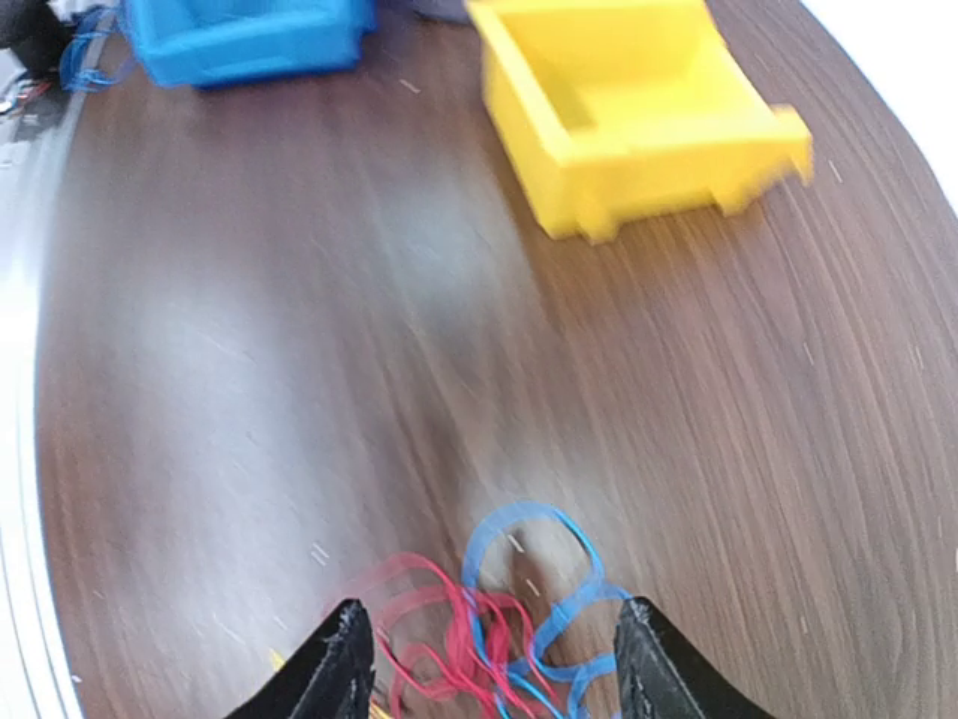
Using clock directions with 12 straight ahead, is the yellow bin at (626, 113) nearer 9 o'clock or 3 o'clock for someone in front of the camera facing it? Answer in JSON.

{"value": "9 o'clock"}

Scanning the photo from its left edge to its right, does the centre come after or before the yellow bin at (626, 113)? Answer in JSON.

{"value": "before"}

